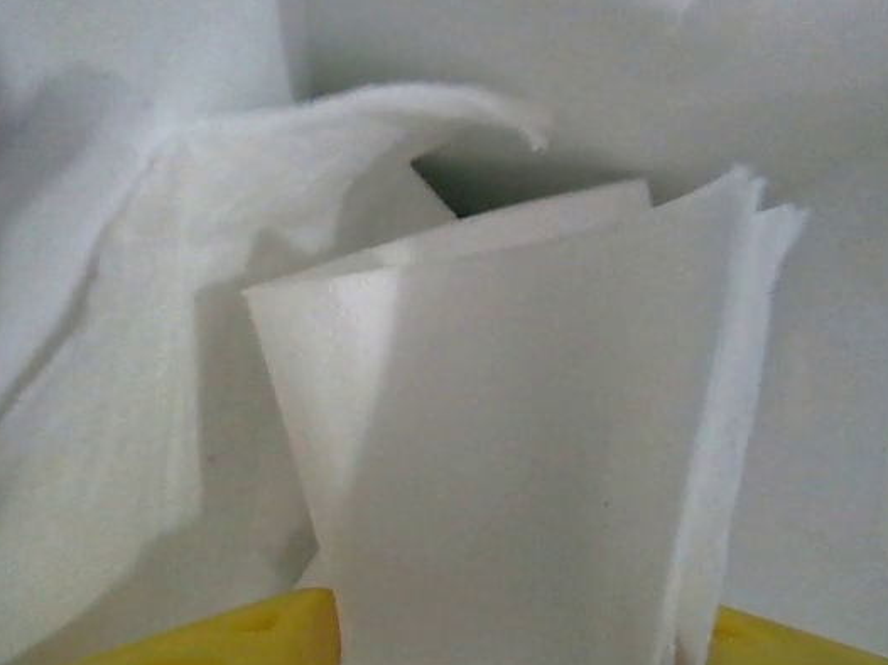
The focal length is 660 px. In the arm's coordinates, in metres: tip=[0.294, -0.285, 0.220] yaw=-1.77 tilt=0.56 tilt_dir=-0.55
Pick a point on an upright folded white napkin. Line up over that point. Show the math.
Upright folded white napkin: at (512, 486)
Spot straight below the gripper: (486, 626)
Error right in the image ≈ 0.003 m
Error up in the image ≈ 0.019 m
Image right, in the arm's axes = (cos(yaw), sin(yaw)) = (cos(-1.77), sin(-1.77)) = (-0.198, -0.980)
Image up, in the arm's axes = (-sin(yaw), cos(yaw)) = (0.980, -0.198)
Move = error right * image right + error up * image up = 0.003 * (-0.198, -0.980) + 0.019 * (0.980, -0.198) = (0.018, -0.007) m
Goal = tip + move = (0.294, -0.285) + (0.018, -0.007) = (0.312, -0.292) m
Length of the move = sqrt(0.018^2 + (-0.007)^2) = 0.019 m
Lined up before the move (within 0.02 m)? 0.019 < 0.02, so yes
